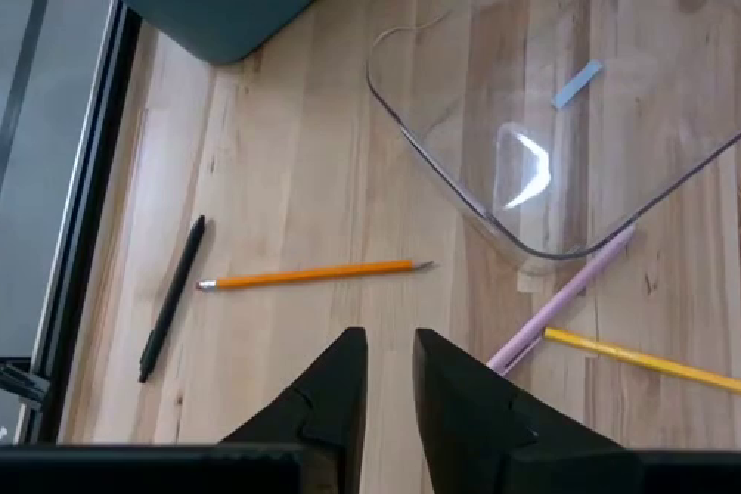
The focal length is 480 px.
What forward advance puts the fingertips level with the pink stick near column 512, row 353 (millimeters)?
Roughly 186 millimeters ahead of the tips.

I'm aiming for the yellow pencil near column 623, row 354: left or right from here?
Right, that's it.

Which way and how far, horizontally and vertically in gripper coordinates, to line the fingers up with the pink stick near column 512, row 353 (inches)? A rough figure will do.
Move 4 inches right and 4 inches down.

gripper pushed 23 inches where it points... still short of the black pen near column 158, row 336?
no

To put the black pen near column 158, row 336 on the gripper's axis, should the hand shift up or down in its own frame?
It's down.

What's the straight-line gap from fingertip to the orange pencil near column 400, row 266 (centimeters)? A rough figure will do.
Around 24 centimeters, I'd say.

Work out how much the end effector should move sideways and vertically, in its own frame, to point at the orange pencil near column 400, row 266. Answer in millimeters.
You'd move 24 millimeters right and 62 millimeters down.

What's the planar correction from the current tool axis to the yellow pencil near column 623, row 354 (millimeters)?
Go 162 millimeters right and 99 millimeters down.

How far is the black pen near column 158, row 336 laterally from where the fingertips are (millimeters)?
171 millimeters left or so.

